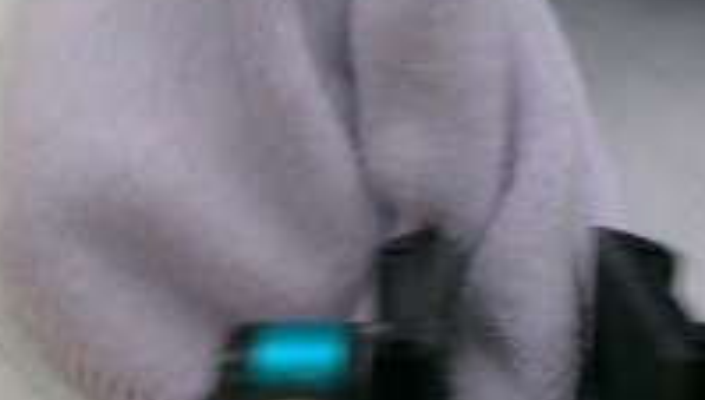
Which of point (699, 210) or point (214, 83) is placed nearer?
point (214, 83)

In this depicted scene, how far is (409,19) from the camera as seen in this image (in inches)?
3.91

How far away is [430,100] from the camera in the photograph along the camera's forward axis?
99 mm

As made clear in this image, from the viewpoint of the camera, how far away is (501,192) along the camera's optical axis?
3.94 inches

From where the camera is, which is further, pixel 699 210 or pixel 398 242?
pixel 699 210

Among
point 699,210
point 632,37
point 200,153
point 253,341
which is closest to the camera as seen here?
point 253,341

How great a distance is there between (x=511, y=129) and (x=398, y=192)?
0.78 inches

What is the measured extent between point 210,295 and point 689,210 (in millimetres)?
102

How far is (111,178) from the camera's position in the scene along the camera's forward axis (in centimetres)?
10.2

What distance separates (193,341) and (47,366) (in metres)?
0.034

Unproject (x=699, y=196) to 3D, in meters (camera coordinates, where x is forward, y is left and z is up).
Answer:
(0.155, -0.073, 0.001)

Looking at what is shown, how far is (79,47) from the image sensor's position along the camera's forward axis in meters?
0.116

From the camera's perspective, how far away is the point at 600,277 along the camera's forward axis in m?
0.093

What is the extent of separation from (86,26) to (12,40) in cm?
5.3

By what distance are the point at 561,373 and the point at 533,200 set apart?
0.88 inches

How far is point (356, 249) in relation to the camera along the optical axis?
0.328 ft

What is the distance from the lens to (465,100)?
0.321 ft

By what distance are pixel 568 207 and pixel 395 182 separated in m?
0.024

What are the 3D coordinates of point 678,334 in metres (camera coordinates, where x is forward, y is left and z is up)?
(0.074, -0.033, -0.014)

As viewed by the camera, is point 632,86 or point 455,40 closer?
point 455,40

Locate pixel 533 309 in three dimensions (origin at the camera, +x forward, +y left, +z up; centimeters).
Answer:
(9.3, -2.2, -1.4)

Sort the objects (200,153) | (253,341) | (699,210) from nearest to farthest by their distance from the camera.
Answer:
(253,341) < (200,153) < (699,210)

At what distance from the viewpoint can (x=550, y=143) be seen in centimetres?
10.4
